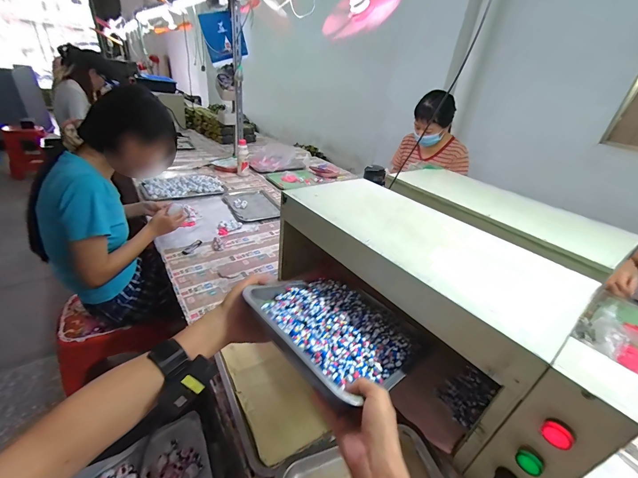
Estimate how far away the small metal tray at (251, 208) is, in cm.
131.9
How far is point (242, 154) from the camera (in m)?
1.58
